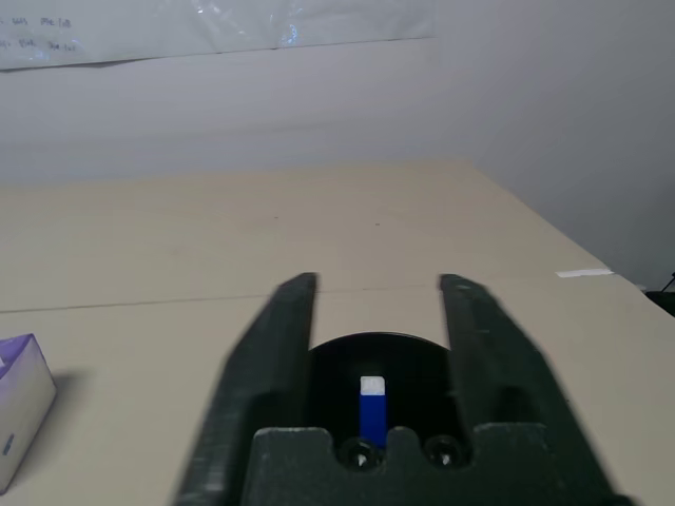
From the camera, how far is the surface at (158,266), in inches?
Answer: 22.2 in.
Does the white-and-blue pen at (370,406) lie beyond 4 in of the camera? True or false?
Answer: True.
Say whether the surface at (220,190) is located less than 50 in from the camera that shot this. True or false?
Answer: True.
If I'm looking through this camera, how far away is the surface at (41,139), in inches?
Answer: 46.9 in.
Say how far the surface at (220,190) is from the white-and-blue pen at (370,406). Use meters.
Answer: 0.767 m.
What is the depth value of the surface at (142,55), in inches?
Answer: 43.6 in.
